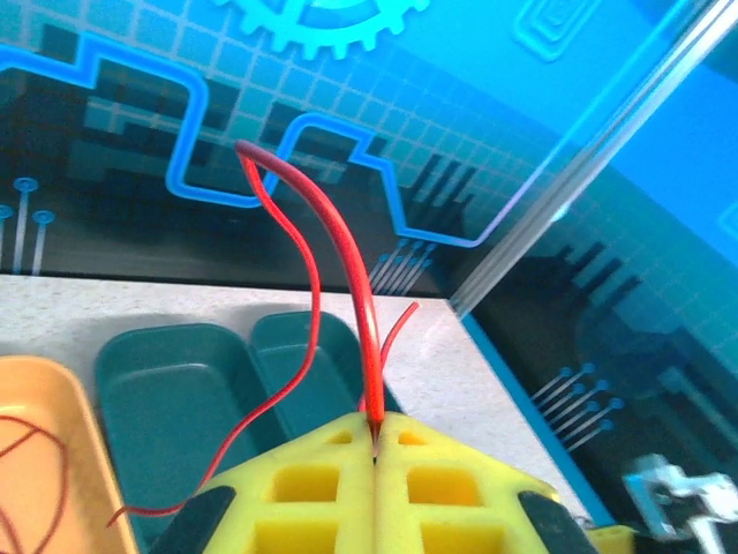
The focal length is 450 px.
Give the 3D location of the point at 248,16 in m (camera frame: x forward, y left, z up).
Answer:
(0.435, 0.118, 0.253)

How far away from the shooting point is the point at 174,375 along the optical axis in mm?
522

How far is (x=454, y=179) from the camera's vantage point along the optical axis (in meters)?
0.734

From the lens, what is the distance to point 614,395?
77.0cm

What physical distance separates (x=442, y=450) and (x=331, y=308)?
27.37 inches

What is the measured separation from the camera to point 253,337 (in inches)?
21.82

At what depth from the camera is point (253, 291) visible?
69.8 cm

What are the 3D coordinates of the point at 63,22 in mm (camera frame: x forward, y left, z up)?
(378, 260, 216)

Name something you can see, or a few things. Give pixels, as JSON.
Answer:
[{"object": "red cable", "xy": [346, 260]}]

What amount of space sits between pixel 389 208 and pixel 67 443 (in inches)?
20.16

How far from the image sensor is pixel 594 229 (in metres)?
0.815

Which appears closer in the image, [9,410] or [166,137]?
[9,410]

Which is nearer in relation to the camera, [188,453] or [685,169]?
[188,453]

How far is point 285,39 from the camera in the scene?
0.465 m

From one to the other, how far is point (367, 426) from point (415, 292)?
861 mm

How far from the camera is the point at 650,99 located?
28.93 inches

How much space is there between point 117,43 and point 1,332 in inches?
12.46
